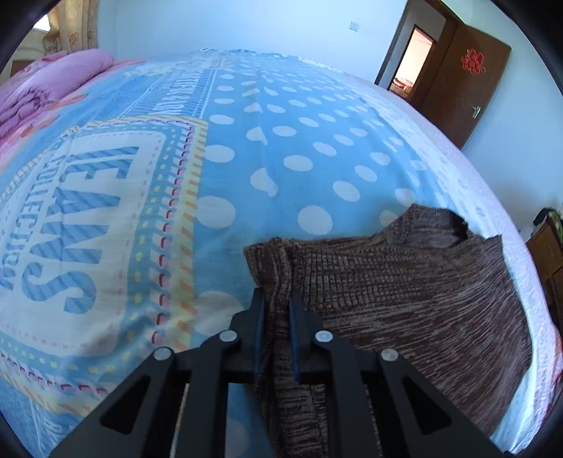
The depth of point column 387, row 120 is 40 cm.
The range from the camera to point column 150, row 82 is 30 cm.
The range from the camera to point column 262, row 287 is 12 cm.
